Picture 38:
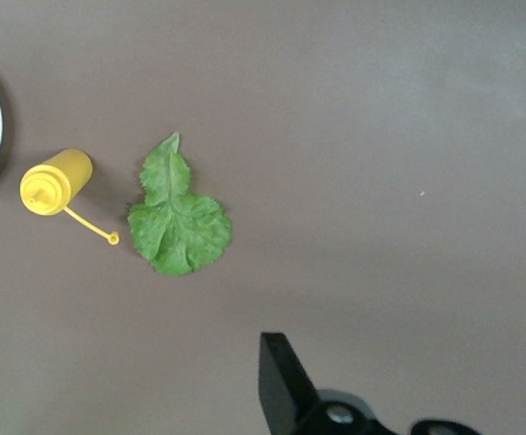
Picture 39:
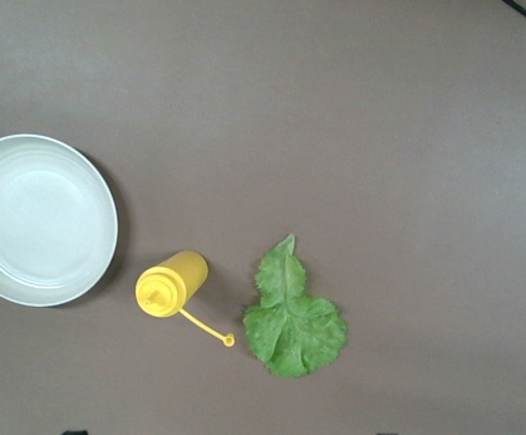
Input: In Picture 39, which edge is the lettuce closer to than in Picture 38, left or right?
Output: Right
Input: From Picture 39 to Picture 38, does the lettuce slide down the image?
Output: No
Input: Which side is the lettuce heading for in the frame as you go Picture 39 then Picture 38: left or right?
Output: Left
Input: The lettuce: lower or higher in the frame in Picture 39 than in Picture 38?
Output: Lower
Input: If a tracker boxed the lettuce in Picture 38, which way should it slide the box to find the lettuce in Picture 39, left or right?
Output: Right
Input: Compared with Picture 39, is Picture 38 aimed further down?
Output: Yes
